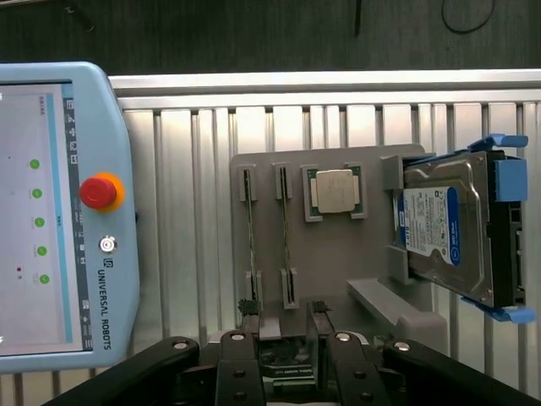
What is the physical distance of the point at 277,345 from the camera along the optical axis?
1.036ft

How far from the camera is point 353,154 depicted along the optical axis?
1.163 feet

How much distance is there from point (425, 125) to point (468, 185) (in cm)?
16.3

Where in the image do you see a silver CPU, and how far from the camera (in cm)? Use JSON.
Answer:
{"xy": [333, 189], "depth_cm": 33.9}

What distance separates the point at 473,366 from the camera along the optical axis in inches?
14.61

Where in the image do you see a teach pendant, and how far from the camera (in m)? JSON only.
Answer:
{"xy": [60, 211], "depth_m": 0.318}

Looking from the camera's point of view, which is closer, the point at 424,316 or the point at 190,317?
the point at 424,316

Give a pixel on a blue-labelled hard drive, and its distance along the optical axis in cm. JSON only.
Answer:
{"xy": [449, 227], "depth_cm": 25.0}

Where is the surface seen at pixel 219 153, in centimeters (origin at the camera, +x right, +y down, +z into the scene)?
(-5.4, -5.7, 35.7)

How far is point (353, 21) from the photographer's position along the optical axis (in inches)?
47.93

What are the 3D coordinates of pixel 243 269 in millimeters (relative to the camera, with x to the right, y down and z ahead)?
(-28, 67, 355)

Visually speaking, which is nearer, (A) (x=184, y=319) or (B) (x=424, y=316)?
(B) (x=424, y=316)

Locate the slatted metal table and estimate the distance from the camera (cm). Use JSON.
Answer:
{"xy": [186, 211], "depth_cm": 35.7}

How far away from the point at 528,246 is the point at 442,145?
0.152 m

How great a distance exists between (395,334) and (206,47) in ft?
3.949

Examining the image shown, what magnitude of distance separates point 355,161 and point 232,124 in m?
0.137

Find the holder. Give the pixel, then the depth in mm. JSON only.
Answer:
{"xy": [330, 255], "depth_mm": 354}

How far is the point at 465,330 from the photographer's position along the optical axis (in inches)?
14.62

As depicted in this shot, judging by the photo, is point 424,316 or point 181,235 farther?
point 181,235

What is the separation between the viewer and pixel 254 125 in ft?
1.172

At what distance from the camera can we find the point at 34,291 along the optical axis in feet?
1.060

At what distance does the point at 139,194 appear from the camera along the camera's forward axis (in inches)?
13.93
